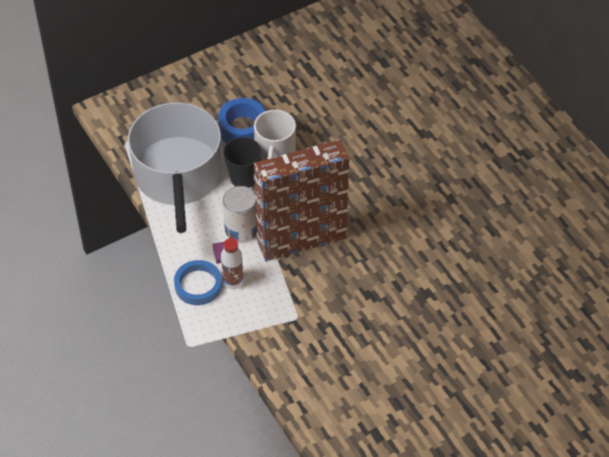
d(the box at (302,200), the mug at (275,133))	35 centimeters.
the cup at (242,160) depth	336 centimeters.
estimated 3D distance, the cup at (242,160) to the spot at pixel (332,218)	29 centimeters.
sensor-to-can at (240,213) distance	317 centimeters.
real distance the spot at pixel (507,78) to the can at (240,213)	78 centimeters.
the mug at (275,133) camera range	341 centimeters.
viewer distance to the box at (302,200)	310 centimeters.
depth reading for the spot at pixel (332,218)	319 centimeters.
